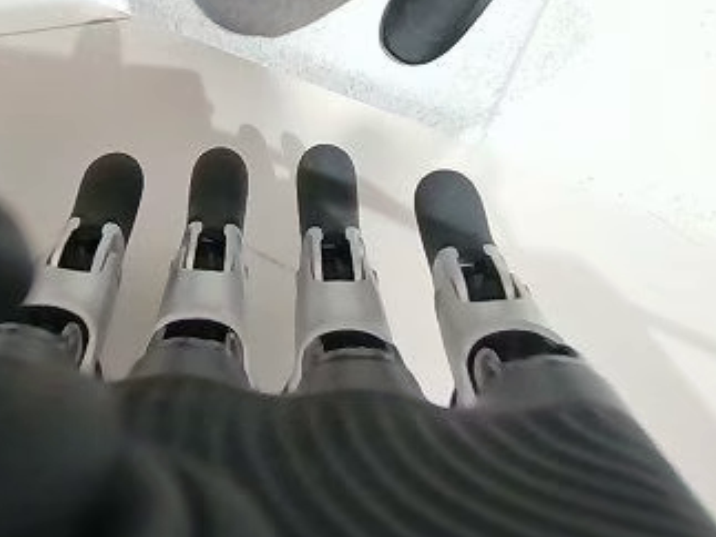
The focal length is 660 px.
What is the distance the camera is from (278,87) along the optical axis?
409 millimetres

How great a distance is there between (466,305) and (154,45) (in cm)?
34.6

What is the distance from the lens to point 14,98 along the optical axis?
0.709 feet

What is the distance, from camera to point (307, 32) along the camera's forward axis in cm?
52.6

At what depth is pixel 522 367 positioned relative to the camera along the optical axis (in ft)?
0.299

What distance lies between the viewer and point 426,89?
55.4cm

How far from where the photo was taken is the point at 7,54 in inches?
10.11

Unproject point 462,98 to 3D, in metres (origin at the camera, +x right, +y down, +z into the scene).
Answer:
(0.085, -0.141, 0.560)

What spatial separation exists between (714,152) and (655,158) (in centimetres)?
4.5

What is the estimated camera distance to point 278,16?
1.703 ft

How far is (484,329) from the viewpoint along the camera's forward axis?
0.329 feet

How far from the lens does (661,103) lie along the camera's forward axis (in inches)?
22.66

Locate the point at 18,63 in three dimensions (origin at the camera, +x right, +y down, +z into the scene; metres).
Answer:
(-0.144, -0.087, 0.253)

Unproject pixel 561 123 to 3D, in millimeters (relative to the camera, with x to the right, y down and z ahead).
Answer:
(163, -121, 575)
